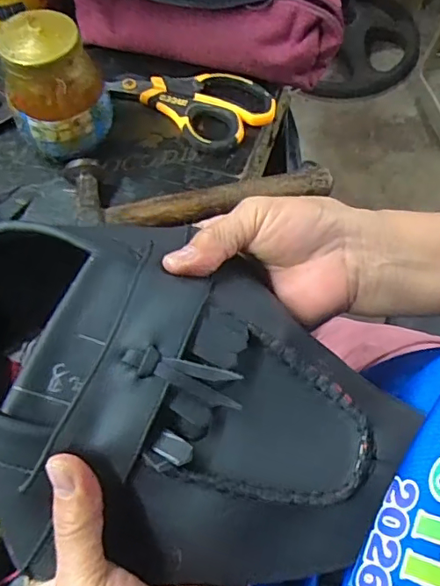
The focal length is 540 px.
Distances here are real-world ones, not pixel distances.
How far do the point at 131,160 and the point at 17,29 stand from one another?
117mm

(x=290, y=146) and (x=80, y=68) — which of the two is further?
(x=290, y=146)

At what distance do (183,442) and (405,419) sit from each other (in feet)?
0.36

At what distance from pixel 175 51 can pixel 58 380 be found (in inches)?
13.28

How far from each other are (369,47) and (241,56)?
1.25 m

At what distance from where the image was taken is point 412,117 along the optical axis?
147.9 centimetres

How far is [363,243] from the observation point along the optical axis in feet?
0.95

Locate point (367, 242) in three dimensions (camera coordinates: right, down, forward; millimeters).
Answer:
(80, -27, 290)

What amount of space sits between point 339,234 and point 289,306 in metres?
0.05

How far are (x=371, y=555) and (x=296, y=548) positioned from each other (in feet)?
0.12

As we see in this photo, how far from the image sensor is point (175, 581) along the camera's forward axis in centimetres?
25.2

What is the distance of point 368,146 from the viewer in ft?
4.53

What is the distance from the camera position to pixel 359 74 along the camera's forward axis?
1.53 meters

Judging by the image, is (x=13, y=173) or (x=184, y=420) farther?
(x=13, y=173)

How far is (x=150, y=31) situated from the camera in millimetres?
456

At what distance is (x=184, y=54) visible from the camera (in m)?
0.47

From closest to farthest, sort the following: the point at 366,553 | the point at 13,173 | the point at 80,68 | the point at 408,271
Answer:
the point at 366,553
the point at 408,271
the point at 80,68
the point at 13,173

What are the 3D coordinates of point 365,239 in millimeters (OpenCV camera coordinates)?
(79, -29, 290)

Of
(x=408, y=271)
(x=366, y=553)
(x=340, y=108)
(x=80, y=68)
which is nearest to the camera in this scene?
(x=366, y=553)

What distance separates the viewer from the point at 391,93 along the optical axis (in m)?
1.50

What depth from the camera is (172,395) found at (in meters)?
0.24

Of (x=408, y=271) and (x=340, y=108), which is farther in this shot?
(x=340, y=108)

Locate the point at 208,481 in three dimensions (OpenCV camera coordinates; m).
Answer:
(-0.005, 0.081, 0.232)
